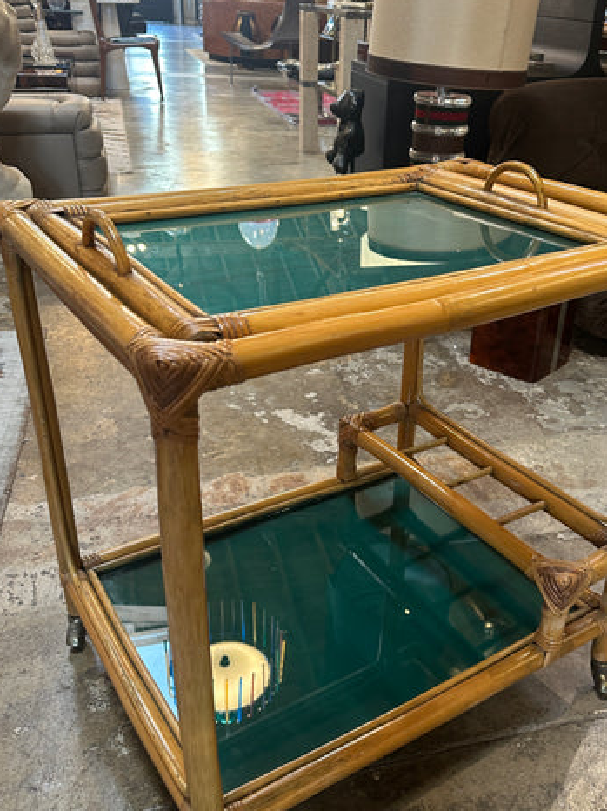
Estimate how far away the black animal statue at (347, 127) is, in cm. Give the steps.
Edge pixels: (350, 90), (342, 174)
Real span ≈ 33.8 cm
Span in pixels = √((350 − 342)² + (174 − 90)²) = 84 px
Focal length ≈ 780 px
Depth = focal length × real span / span in pixels = 780 × 33.8 / 84 = 313.9 cm
